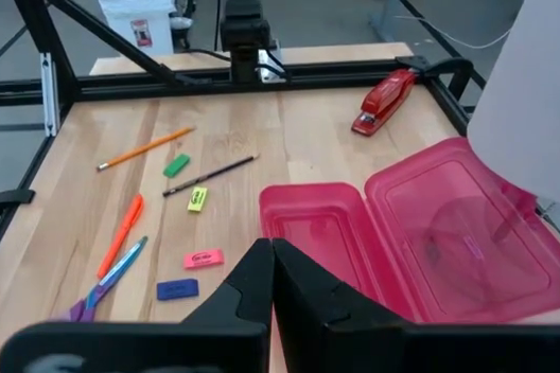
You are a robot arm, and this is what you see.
Which way, left or right in the camera view, would the yellow eraser need to slide to close the horizontal gap with the purple-handled scissors?
Left.
If you removed whichever of the yellow eraser or the purple-handled scissors is further left in the image, which would remain?
The yellow eraser.
If the photo is trimmed a little at a time from the bottom, which of the yellow eraser or the purple-handled scissors gets cut off first?
The purple-handled scissors.
